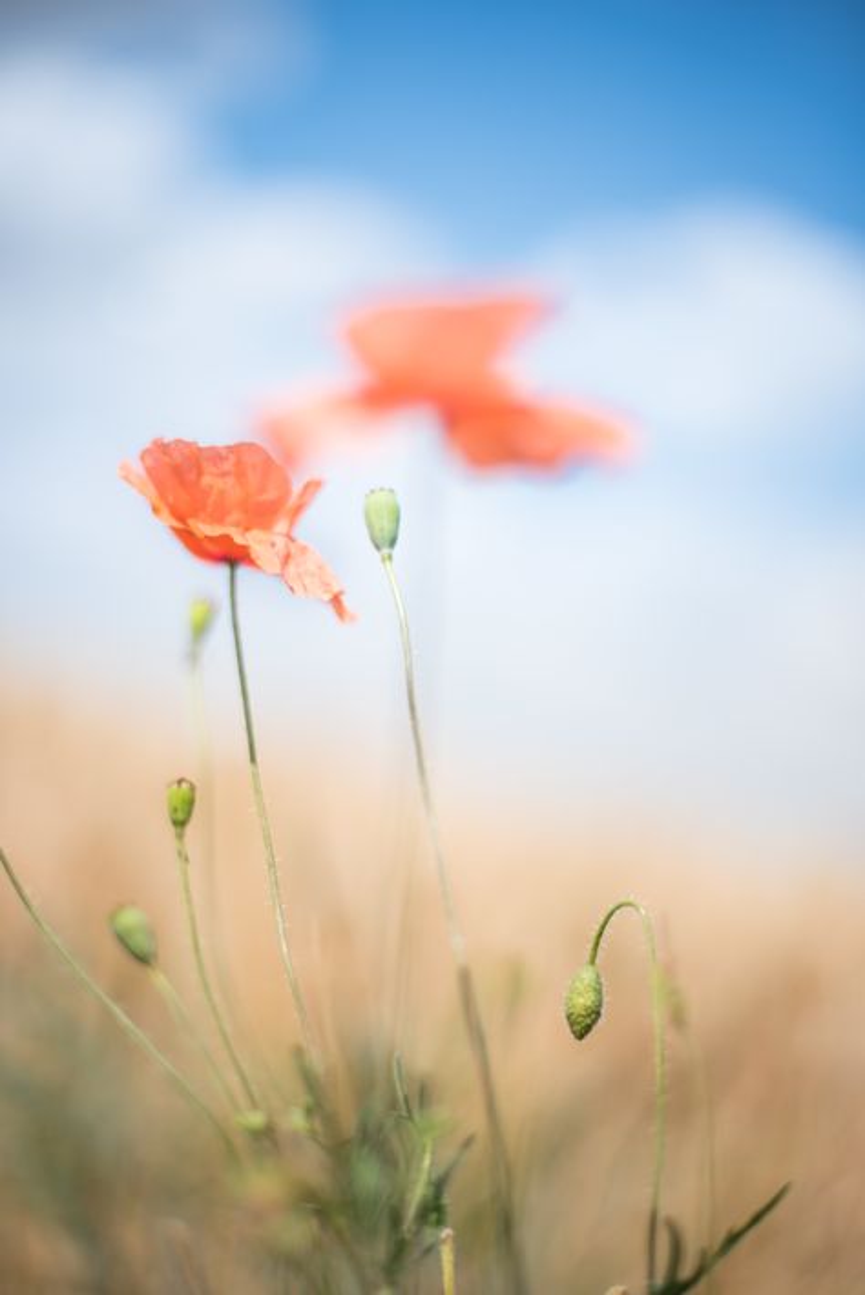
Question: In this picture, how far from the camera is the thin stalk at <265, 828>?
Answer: 360 mm

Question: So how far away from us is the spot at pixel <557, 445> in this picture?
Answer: 584 mm

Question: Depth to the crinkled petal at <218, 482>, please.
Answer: 403 mm

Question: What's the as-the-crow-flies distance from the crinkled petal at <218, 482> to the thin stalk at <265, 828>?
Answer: 98 mm

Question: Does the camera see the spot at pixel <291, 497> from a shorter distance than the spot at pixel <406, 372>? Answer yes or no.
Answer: yes

